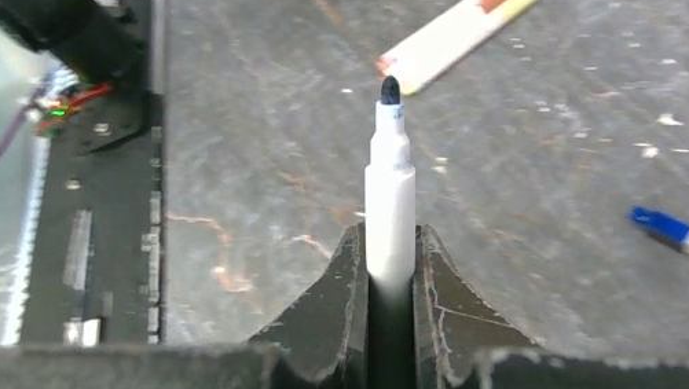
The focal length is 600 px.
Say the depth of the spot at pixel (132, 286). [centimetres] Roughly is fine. 44cm
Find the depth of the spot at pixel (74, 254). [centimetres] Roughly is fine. 48cm
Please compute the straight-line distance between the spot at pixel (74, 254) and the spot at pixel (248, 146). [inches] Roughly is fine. 6in
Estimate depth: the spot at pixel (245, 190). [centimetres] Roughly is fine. 45cm
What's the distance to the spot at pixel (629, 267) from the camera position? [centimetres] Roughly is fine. 31cm
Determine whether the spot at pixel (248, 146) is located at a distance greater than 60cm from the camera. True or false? false
